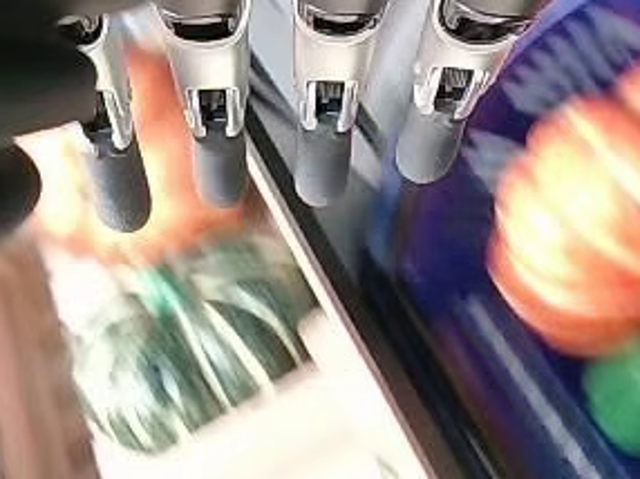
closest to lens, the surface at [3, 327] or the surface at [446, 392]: The surface at [446, 392]
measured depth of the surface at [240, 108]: 6 inches
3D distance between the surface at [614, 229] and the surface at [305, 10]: 17 inches
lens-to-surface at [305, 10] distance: 5 inches
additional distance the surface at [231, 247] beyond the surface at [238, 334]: 3 inches
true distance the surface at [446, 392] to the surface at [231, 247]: 9 inches
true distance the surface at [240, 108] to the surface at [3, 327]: 28 inches
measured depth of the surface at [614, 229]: 20 inches
